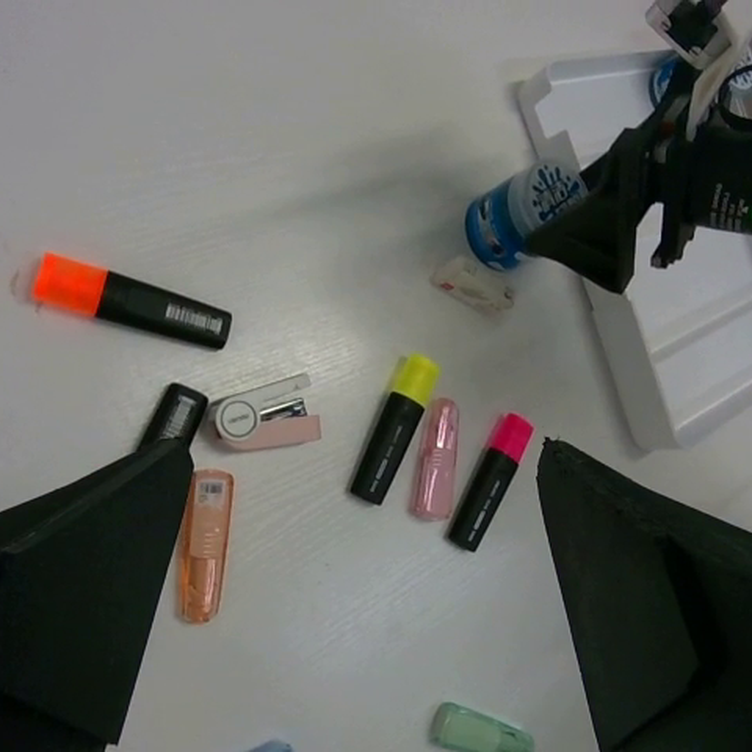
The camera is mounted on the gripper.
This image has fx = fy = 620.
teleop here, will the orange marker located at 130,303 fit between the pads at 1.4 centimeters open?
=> nope
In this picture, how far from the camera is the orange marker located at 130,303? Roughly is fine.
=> around 34 centimeters
